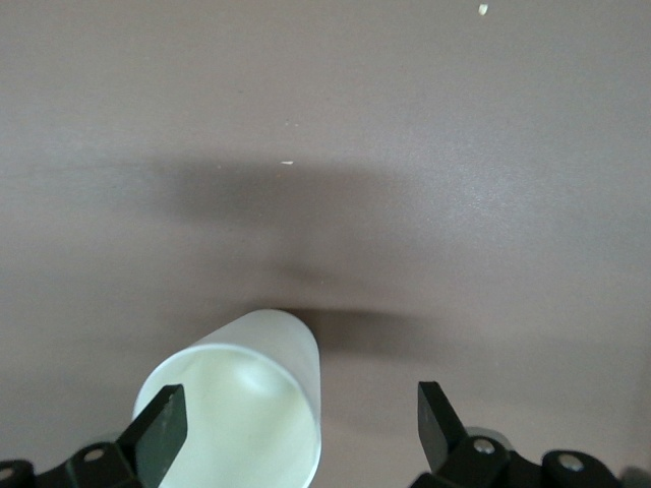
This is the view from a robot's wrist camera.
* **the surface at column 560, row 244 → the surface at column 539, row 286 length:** 1.0 in
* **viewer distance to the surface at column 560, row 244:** 8.2 in
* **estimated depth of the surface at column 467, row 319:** 8.6 in
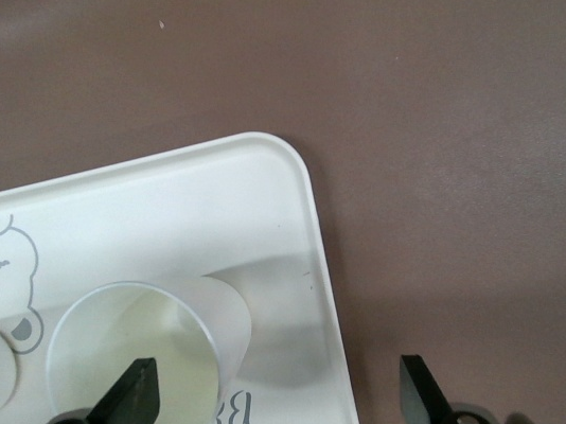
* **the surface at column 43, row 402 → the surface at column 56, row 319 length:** 2.1 in
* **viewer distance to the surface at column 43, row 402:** 10.6 in
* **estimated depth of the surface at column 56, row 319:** 10.6 in
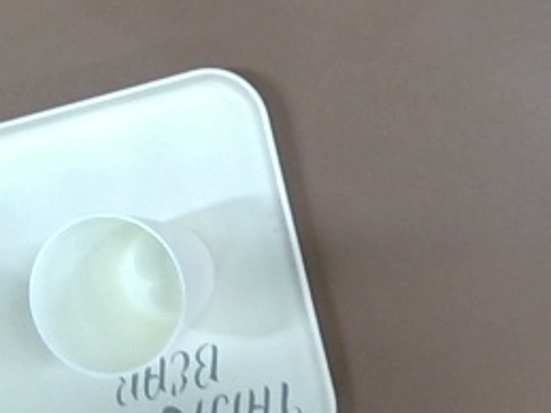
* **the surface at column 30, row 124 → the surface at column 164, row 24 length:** 3.8 in
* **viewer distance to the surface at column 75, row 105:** 18.5 in
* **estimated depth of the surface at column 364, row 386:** 17.6 in
